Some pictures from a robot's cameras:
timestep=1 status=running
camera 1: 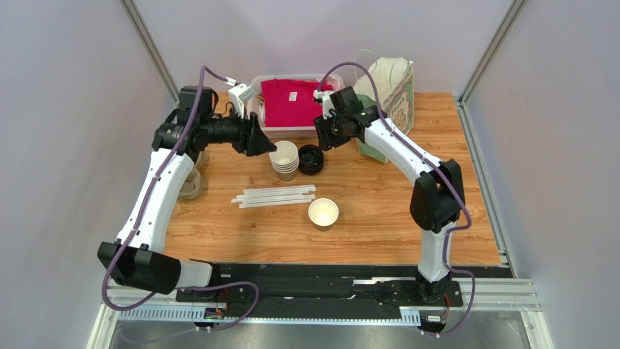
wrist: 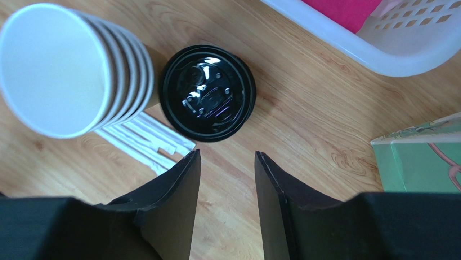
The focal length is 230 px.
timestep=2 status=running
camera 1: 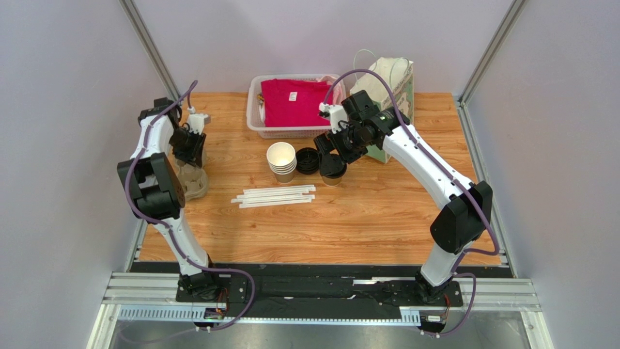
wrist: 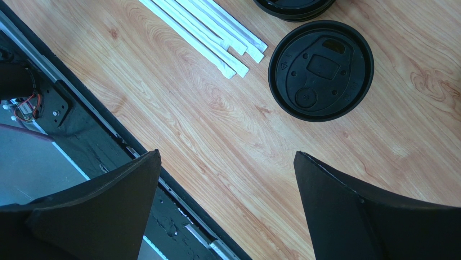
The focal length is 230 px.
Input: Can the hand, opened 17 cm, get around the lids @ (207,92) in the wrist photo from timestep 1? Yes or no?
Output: yes
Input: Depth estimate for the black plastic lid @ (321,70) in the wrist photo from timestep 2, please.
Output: Maybe 19.9 cm.
